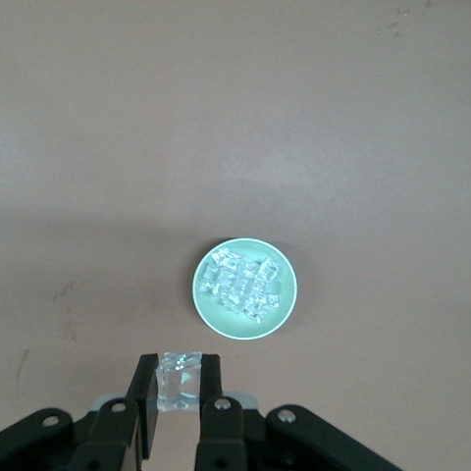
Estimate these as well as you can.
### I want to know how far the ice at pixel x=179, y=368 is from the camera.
149 millimetres

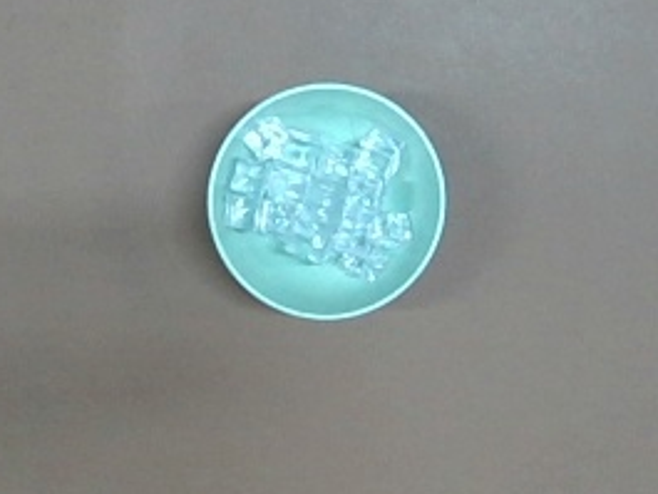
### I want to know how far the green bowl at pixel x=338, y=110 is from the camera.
562 millimetres

